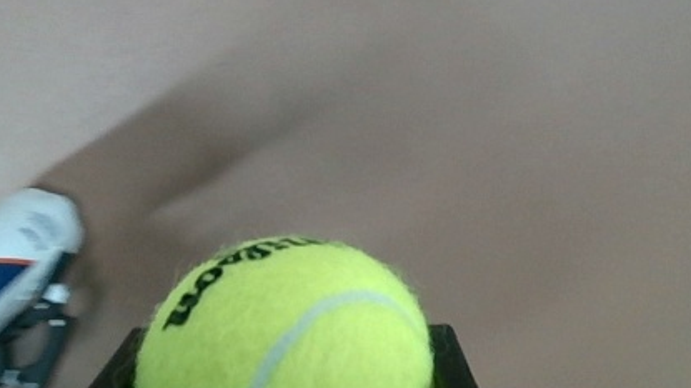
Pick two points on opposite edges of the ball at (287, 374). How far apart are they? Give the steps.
Real size ≈ 6.1 cm
Edge pixels: (135, 374), (432, 374)
Size in the image = 432 - 135 = 297 px
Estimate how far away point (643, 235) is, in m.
0.510
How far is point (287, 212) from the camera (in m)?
0.537
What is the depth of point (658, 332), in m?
0.538
